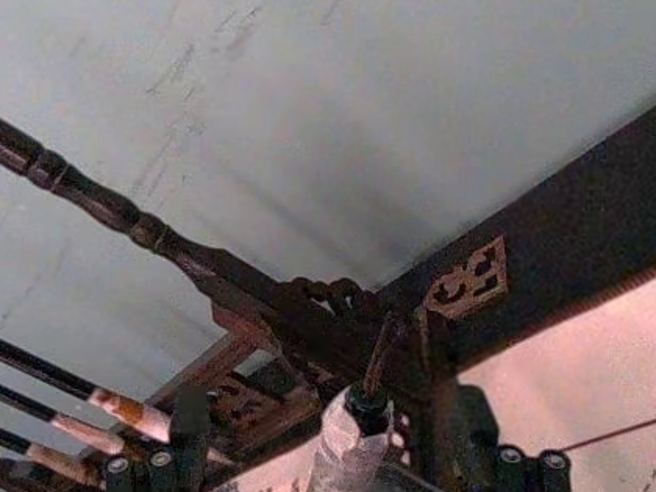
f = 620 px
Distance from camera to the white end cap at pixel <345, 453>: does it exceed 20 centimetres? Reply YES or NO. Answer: NO.
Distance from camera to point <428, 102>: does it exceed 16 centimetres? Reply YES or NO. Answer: YES.
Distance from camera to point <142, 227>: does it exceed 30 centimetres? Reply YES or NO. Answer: NO.
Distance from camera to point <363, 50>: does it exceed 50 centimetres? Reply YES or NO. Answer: NO.
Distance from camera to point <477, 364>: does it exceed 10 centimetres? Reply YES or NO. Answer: YES.
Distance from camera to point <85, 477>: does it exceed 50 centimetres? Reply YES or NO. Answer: NO.
